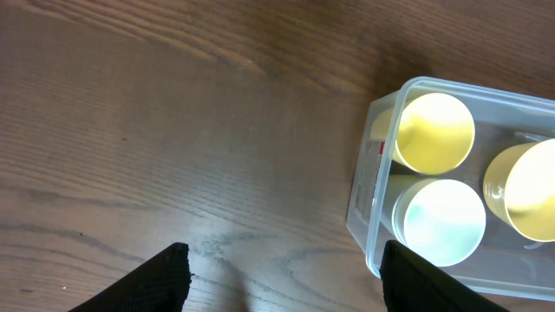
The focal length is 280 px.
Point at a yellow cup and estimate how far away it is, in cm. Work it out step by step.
Position in the image: (519, 178)
Edge pixels: (519, 145), (519, 231)
Size in pixels = 231 - 145 = 86 px
Real size ≈ 10.1 cm
Depth = focal length · real size / size in pixels = 280 · 10.1 / 86 = 32.9 cm
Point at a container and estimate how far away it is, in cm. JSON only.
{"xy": [507, 269], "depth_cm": 37.7}
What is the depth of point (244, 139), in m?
0.33
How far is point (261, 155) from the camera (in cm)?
33.3
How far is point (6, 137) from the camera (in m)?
0.31
